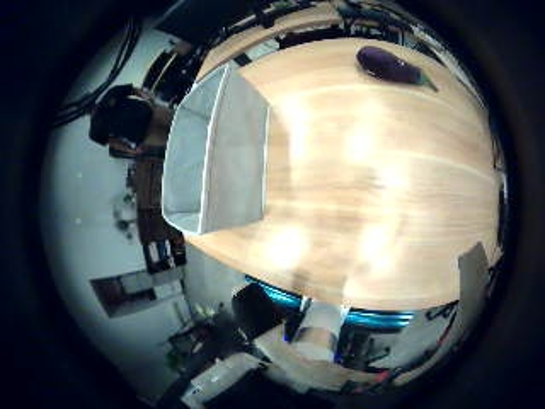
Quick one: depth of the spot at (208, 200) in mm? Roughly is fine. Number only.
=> 175
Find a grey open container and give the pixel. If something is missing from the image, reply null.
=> (217, 154)
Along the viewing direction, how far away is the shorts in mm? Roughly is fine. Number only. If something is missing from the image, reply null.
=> null
